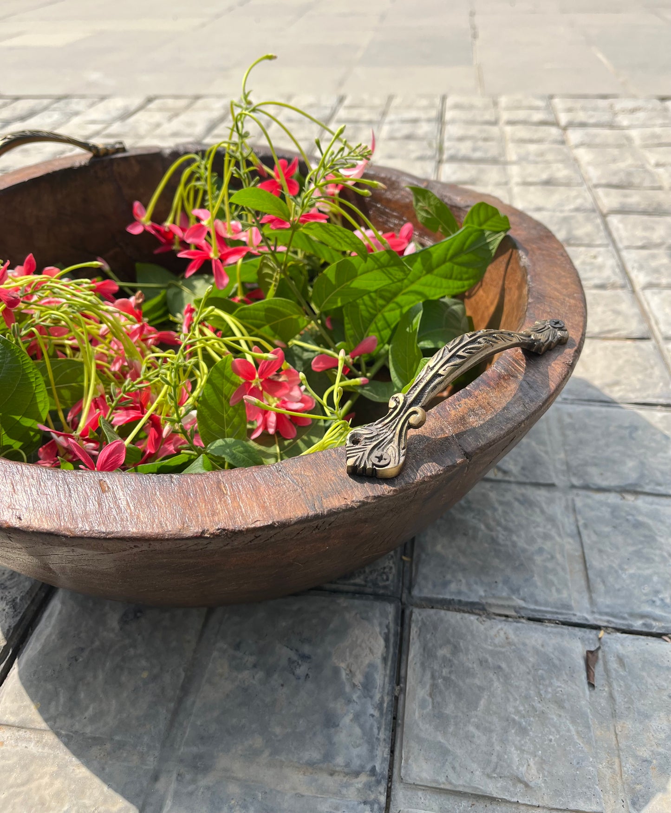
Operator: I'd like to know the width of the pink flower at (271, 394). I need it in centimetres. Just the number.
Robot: 2.9
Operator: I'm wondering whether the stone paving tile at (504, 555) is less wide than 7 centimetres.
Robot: No.
